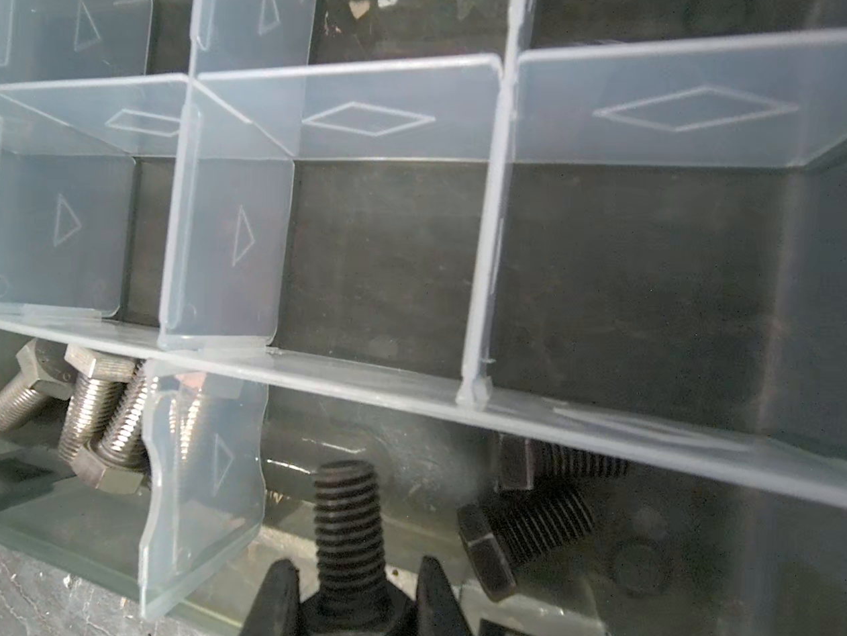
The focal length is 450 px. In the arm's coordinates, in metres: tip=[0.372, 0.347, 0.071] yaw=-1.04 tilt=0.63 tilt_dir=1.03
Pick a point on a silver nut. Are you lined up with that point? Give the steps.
Silver nut: at (98, 365)
Where the gripper would land if it went straight down: (352, 593)
Gap right in the picture ≈ -0.106 m
Gap up in the picture ≈ 0.046 m
Picture right, in the arm's axes = (cos(yaw), sin(yaw)) = (cos(-1.04), sin(-1.04)) = (0.506, -0.862)
Picture up, in the arm's axes = (-sin(yaw), cos(yaw)) = (0.862, 0.506)
Move = gap right × picture right + gap up × picture up = -0.106 × (0.506, -0.862) + 0.046 × (0.862, 0.506) = (-0.014, 0.115) m
Goal = tip + move = (0.372, 0.347) + (-0.014, 0.115) = (0.358, 0.462) m
Length of the move = √((-0.014)² + 0.115²) = 0.116 m
Lined up (within 0.02 m)? 0.116 ≥ 0.02, so no
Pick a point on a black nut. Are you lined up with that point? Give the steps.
Black nut: at (487, 555)
Where the gripper would land if it went straight down: (352, 593)
Gap right in the picture ≈ 0.026 m
Gap up in the picture ≈ 0.000 m
Picture right, in the arm's axes = (cos(yaw), sin(yaw)) = (cos(-1.04), sin(-1.04)) = (0.506, -0.862)
Picture up, in the arm's axes = (-sin(yaw), cos(yaw)) = (0.862, 0.506)
Move = gap right × picture right + gap up × picture up = 0.026 × (0.506, -0.862) + 0.000 × (0.862, 0.506) = (0.013, -0.022) m
Goal = tip + move = (0.372, 0.347) + (0.013, -0.022) = (0.385, 0.325) m
Length of the move = √(0.013² + (-0.022)²) = 0.026 m
Lined up (within 0.02 m)? 0.026 ≥ 0.02, so no
